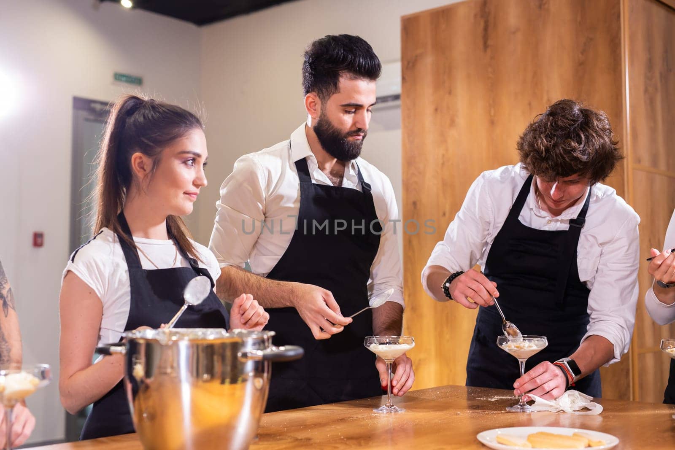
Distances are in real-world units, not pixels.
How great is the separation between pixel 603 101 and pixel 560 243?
3.35 feet

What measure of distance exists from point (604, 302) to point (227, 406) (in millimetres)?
1570

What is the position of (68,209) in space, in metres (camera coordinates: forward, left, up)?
(5.00, 1.99, 0.11)

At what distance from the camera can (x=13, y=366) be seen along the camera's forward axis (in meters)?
1.17

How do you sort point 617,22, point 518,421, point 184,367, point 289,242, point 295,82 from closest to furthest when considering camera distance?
point 184,367 < point 518,421 < point 289,242 < point 617,22 < point 295,82

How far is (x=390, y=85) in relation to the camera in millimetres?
4668

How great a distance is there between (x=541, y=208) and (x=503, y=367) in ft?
1.93

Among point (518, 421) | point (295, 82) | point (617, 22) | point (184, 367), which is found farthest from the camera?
point (295, 82)

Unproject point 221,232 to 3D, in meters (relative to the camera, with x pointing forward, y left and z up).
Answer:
(2.36, 0.40, -0.02)

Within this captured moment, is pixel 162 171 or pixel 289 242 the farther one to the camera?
pixel 289 242

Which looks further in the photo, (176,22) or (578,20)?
(176,22)

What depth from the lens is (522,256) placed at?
2.44 m

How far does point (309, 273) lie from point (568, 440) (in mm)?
1214

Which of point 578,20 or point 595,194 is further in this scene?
point 578,20

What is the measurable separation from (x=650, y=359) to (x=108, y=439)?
2.55 m

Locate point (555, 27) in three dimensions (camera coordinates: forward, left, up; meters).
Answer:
(3.24, -1.04, 0.94)

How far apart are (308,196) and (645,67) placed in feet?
5.92

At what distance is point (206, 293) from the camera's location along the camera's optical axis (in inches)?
67.4

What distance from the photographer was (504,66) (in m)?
3.42

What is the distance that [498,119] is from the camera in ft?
11.3

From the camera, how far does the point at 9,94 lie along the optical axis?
4742mm

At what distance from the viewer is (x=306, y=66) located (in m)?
2.51

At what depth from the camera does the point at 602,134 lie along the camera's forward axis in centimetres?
218
